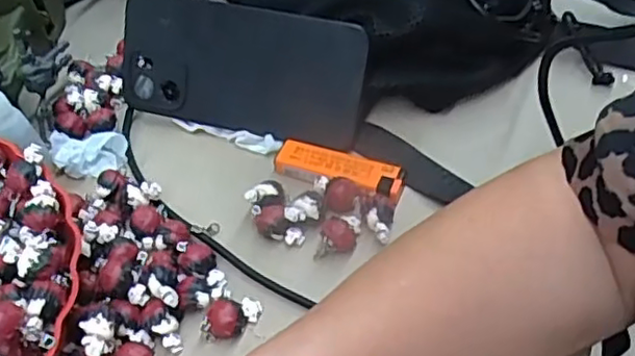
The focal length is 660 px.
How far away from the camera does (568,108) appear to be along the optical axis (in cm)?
46.5

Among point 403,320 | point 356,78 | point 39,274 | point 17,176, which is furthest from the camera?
point 356,78

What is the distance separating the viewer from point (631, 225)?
284 millimetres

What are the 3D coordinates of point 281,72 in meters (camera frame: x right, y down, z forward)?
(-0.023, -0.066, 0.416)

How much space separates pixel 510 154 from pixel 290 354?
0.234m

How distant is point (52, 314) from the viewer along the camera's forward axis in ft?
1.006

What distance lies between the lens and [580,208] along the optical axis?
30.3 centimetres

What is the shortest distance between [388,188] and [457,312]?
0.127m

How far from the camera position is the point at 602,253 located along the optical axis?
0.302 m

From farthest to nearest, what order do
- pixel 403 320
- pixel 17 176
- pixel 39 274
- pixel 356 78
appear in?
1. pixel 356 78
2. pixel 17 176
3. pixel 39 274
4. pixel 403 320

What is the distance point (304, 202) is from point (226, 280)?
0.063 meters

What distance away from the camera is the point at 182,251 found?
1.211 ft

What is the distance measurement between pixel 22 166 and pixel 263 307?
157 mm

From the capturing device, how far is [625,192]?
0.279 metres

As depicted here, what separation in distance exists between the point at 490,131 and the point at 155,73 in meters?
0.226

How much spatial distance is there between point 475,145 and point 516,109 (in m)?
0.042

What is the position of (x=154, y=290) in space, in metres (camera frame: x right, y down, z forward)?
(-0.085, 0.059, 0.340)

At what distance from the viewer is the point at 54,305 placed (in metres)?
0.307

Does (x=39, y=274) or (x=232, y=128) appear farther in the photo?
(x=232, y=128)

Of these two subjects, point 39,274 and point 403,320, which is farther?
point 39,274

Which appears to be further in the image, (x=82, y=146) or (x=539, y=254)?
(x=82, y=146)

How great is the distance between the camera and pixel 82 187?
42.8 centimetres

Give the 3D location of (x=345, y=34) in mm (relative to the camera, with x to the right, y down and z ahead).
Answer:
(16, -87, 410)
